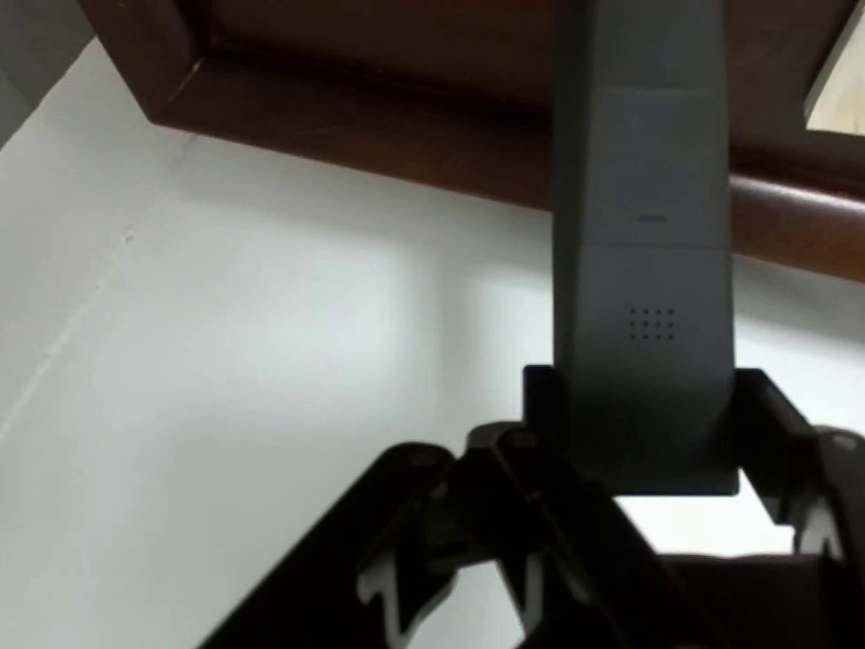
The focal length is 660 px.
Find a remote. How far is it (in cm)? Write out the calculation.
Position in the image: (653, 278)
Endpoints: (553, 250), (730, 246)
Size in the image = √((730 - 553)² + (250 - 246)²) = 177 px
Physical size ≈ 4.3 cm
Depth = focal length × physical size / size in the image = 660 × 4.3 / 177 = 16.0 cm
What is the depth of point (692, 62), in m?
0.16
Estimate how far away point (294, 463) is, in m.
0.38
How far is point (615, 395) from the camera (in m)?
0.16
